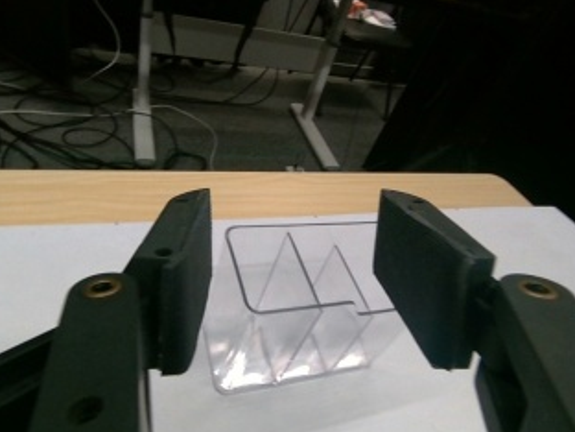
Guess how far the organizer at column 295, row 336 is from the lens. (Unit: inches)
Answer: 10.0
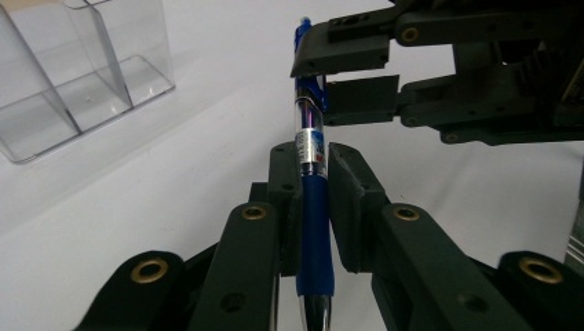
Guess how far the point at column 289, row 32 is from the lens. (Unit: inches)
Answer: 13.4
